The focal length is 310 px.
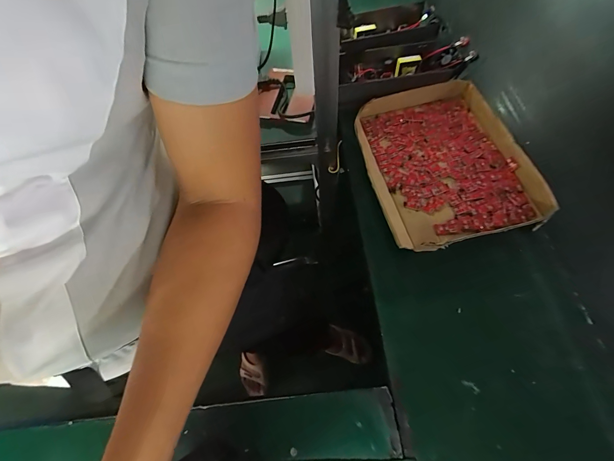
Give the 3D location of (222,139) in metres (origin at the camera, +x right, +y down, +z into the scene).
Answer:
(-0.066, -0.072, 0.242)

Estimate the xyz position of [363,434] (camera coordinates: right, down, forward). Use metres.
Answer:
(0.070, 0.251, 0.379)

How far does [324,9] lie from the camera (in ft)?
1.30

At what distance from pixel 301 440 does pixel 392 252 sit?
0.29m

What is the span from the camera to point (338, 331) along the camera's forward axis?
3.626 ft

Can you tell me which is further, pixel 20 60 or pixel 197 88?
pixel 197 88

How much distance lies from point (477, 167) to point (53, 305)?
616 mm

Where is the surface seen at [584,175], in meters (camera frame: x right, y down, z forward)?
(0.514, -0.102, 0.570)

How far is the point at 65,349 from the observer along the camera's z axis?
255mm

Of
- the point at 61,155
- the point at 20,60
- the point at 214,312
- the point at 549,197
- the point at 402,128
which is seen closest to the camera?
the point at 20,60

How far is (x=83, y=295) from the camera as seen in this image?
0.792ft

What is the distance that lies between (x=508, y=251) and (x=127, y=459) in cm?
55.0

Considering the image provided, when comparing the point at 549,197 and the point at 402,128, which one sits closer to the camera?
the point at 549,197

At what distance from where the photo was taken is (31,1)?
0.409 ft

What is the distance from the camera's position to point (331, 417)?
389 millimetres

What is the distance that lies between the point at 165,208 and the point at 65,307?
0.11 m

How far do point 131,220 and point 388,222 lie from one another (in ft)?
1.20

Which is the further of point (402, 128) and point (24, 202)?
point (402, 128)

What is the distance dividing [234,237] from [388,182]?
36.7cm

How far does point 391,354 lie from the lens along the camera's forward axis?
0.42 metres

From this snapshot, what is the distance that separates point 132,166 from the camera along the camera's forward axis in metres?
0.25

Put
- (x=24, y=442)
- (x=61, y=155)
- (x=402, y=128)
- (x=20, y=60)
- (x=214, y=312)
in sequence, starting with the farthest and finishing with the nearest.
1. (x=402, y=128)
2. (x=24, y=442)
3. (x=214, y=312)
4. (x=61, y=155)
5. (x=20, y=60)

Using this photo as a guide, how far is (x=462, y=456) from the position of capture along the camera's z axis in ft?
1.22
